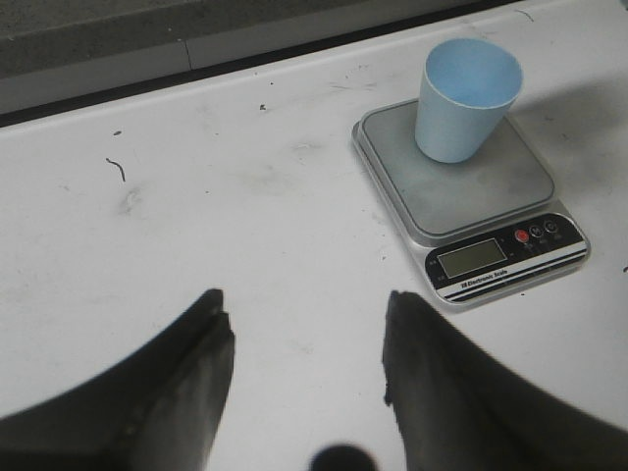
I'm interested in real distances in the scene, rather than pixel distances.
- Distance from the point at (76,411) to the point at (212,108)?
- about 46.0 cm
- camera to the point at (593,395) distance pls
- about 36.3 cm
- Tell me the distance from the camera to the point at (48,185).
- about 44.5 cm
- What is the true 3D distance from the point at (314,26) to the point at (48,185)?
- about 31.5 cm
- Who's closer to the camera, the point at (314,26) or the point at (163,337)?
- the point at (163,337)
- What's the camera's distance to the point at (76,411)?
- about 6.9 cm
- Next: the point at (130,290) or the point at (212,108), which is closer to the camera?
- the point at (130,290)
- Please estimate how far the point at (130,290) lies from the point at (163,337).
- about 32.5 cm
